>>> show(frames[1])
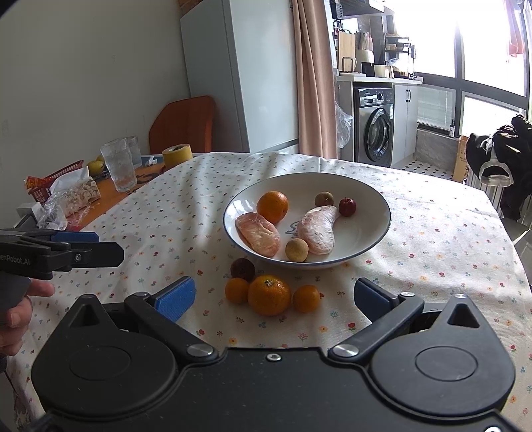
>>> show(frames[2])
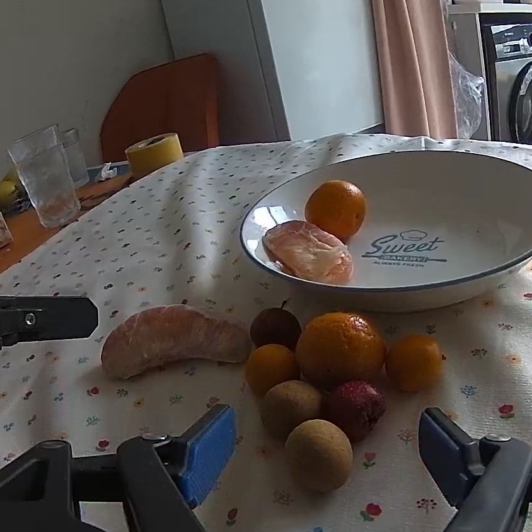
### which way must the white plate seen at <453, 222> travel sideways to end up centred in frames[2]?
left

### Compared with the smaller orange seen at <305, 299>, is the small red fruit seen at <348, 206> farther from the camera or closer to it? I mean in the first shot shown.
farther

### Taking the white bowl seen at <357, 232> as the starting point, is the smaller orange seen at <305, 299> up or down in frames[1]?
down

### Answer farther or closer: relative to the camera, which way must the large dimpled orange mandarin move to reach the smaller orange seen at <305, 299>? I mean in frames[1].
closer

